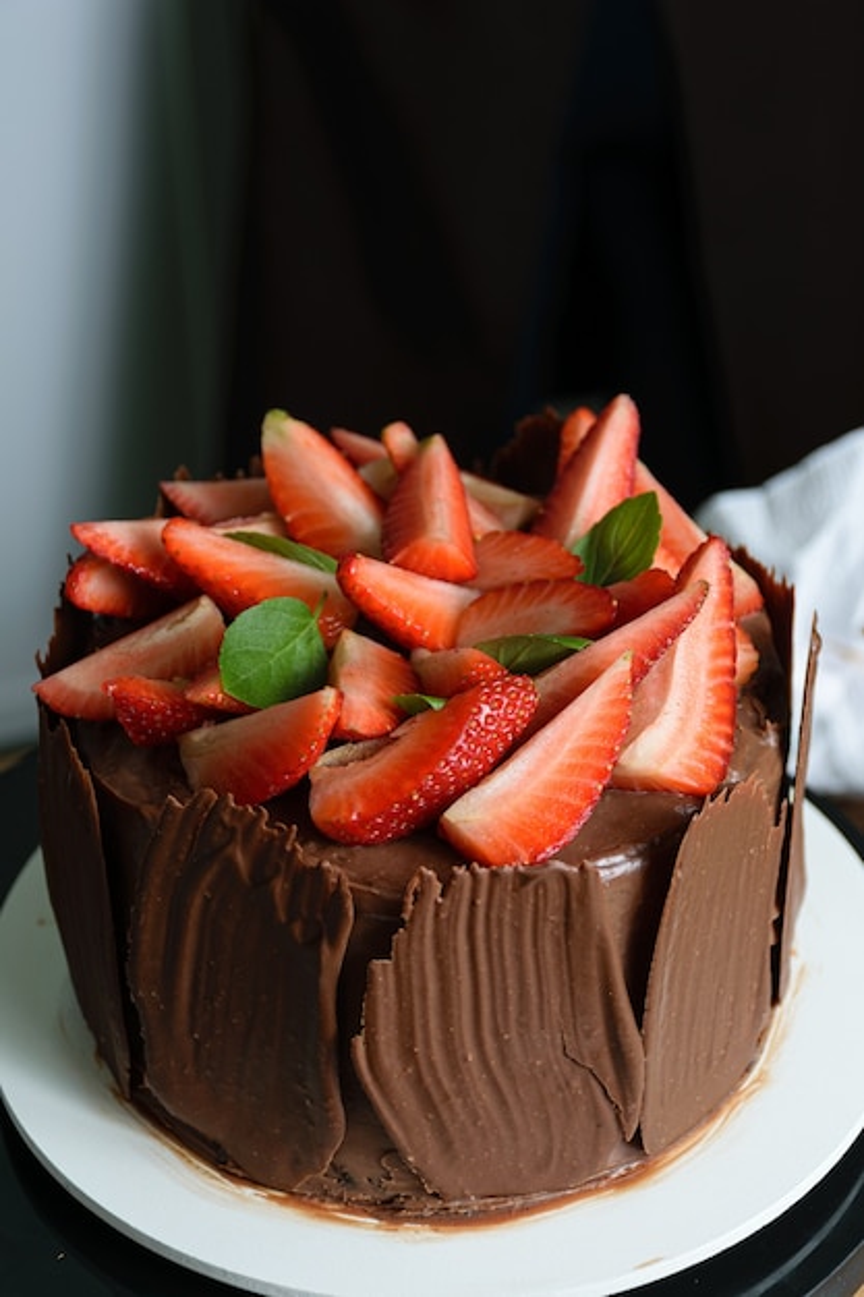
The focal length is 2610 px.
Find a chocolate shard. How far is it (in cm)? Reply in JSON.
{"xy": [241, 989], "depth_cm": 52.9}
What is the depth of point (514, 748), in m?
0.540
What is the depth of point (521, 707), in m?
0.535
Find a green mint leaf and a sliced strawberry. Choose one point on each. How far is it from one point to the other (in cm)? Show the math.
Green mint leaf: at (531, 651), depth ≈ 55.7 cm
Sliced strawberry: at (688, 695), depth ≈ 55.6 cm
Offset across the image ≈ 3.5 cm
Depth offset = 55.7 - 55.6 = 0.1 cm
Distance = sqrt(offset across the image^2 + depth offset^2) = sqrt(3.5^2 + 0.1^2) = 3.5 cm
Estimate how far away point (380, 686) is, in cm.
55.5
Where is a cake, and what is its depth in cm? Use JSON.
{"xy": [425, 813], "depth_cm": 53.0}
